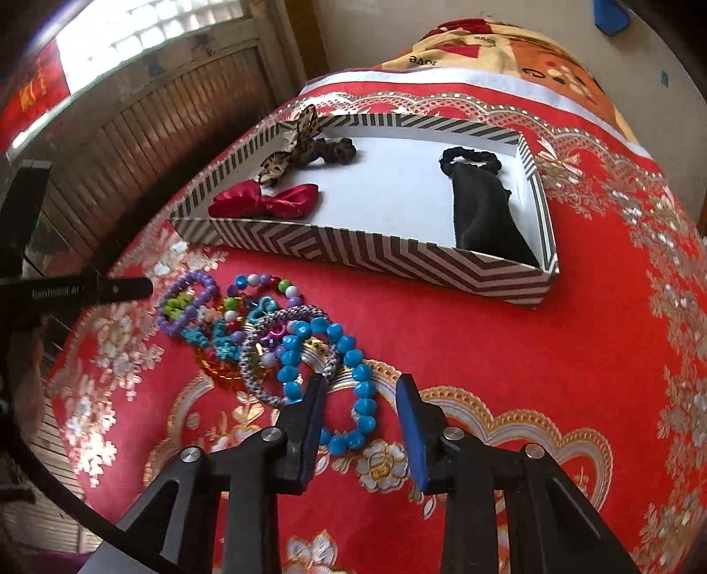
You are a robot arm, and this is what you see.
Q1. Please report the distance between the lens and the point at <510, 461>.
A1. About 6.4 centimeters.

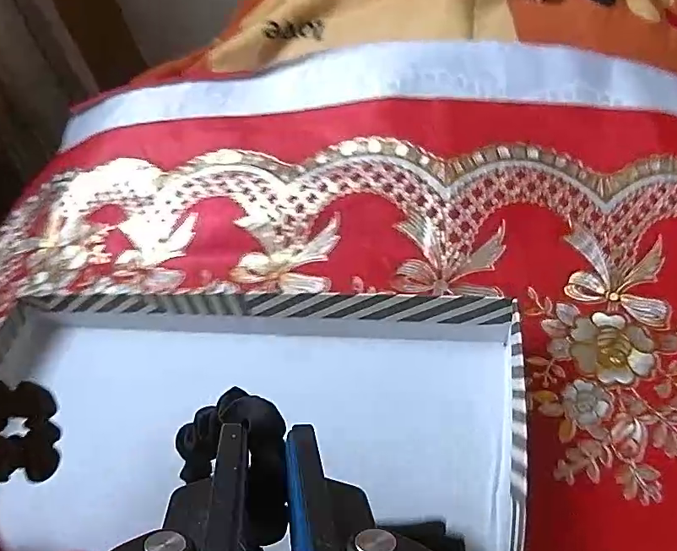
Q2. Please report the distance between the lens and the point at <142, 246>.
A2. About 37.4 centimeters.

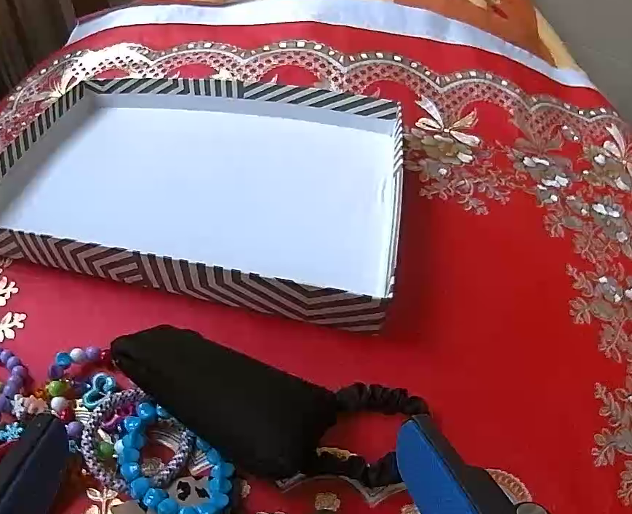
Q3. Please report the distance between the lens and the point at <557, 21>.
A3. About 69.0 centimeters.

